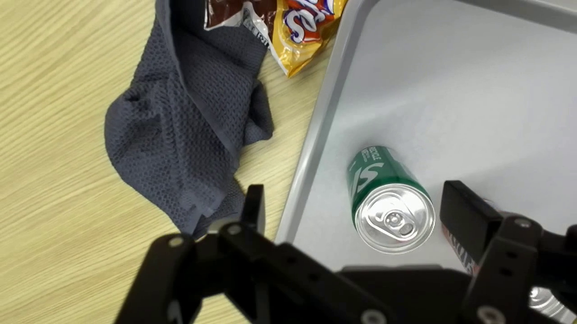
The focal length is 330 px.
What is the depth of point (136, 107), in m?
0.30
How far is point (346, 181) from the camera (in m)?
0.33
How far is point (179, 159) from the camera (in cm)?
29.1
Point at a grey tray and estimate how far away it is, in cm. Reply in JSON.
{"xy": [449, 88], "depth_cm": 30.2}
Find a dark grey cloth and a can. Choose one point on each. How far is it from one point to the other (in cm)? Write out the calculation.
Dark grey cloth: pixel (191, 113), depth ≈ 28.1 cm
Can: pixel (393, 210), depth ≈ 21.1 cm
Offset across the image ≈ 16.7 cm
Depth offset = 28.1 - 21.1 = 7.0 cm
Straight-line distance = √(offset across the image² + depth offset²) = √(16.7² + 7.0²) = 18.1 cm
